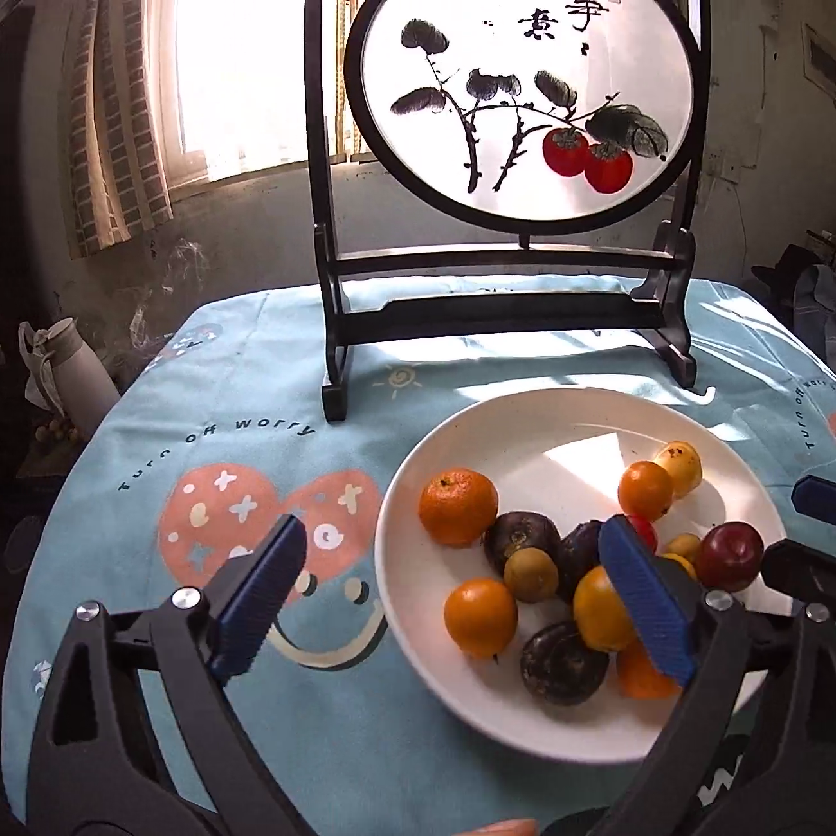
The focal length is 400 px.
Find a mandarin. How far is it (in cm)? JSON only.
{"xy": [458, 506], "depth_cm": 20.5}
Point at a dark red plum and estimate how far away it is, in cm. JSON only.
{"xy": [729, 555], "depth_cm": 14.8}
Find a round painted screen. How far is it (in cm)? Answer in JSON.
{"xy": [515, 110], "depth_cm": 24.8}
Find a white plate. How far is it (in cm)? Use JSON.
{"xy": [554, 424], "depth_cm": 28.9}
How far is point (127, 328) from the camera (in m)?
0.787
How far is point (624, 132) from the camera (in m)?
0.246
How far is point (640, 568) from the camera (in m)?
0.085
